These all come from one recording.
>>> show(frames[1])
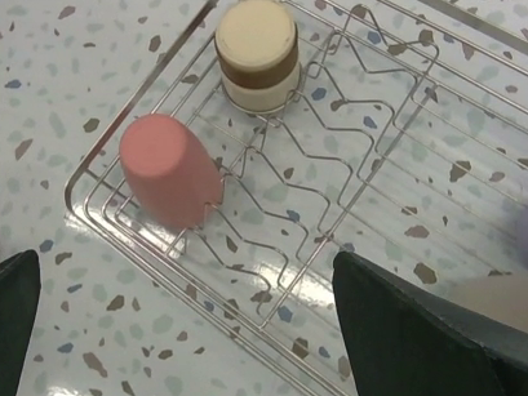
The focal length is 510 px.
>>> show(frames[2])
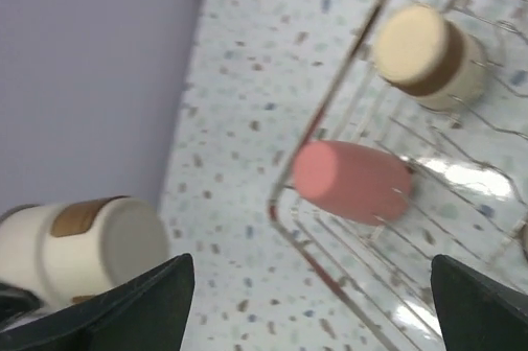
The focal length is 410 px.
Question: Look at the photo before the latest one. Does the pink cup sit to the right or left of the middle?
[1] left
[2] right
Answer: [1]

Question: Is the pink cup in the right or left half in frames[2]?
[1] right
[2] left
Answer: [1]

